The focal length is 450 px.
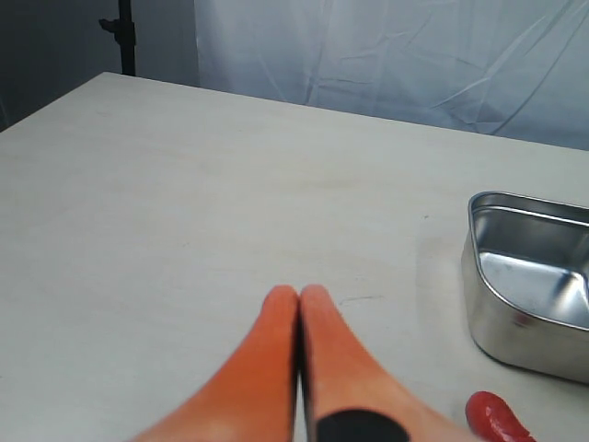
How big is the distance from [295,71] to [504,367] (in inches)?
20.37

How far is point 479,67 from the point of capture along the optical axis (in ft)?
2.109

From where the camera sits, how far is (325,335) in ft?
0.293

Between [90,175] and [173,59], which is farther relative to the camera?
[173,59]

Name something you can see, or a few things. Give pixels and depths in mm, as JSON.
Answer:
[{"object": "dark stand", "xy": [124, 38], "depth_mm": 751}, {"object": "sausage", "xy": [497, 419], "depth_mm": 265}]

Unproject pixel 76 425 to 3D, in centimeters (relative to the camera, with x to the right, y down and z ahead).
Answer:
(-12.4, 12.9, 26.2)

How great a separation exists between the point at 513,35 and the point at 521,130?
0.456 ft

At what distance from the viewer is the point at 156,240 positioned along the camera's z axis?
1.301 feet

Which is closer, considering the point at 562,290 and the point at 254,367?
the point at 254,367

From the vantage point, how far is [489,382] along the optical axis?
315 mm

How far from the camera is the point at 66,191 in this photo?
0.441 meters

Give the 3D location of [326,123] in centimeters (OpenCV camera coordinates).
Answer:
(4.6, -10.6, 62.5)

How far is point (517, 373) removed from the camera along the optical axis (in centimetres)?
32.4

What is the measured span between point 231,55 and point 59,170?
34.8cm

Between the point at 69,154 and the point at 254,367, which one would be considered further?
the point at 69,154

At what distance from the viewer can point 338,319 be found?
3.78 inches

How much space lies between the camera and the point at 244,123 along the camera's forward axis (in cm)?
60.0

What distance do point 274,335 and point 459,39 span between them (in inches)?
25.14
